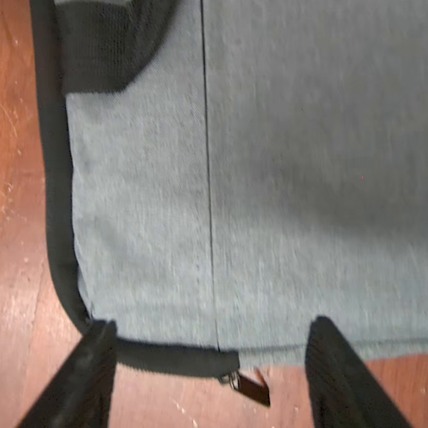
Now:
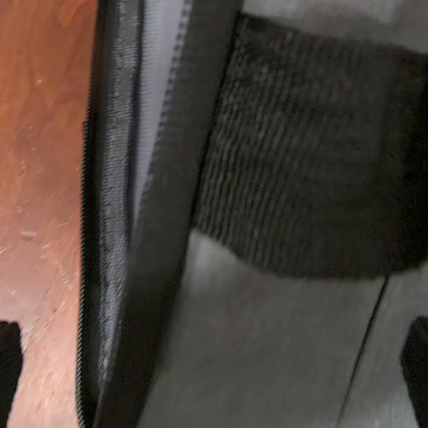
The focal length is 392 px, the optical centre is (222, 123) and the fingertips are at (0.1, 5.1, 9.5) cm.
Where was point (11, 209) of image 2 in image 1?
[12, 153]
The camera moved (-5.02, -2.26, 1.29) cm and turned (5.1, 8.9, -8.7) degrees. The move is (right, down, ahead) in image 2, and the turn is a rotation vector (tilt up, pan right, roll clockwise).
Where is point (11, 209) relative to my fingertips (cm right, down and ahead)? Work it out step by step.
Same point in image 1: (12, 153)
Lens distortion: small
With the camera's turn undone = (12, 153) rotated by (-5.1, -8.9, 8.7) degrees = (-81, 152)
Shift in x = -81 - 11 = -92 px
Pixels from centre = -81 - 222 = -303 px
Depth = (focal length * move right - pixels from centre * move ahead) / shift = (392 * (-5.02) - (-303) * 1.29) / (-92) = (-1967.84 - (-390.87)) / (-92) = -1576.97 / (-92) = 17.1 cm
Right of the camera ~ -9.1 cm
Down from the camera ~ 3.5 cm
From the fingertips = (right, down, depth) - fingertips = (-9.1, 3.5, 17.1) - (0.1, 5.1, 9.5) = (-9.2, -1.6, 7.6) cm
Between the fingers? no
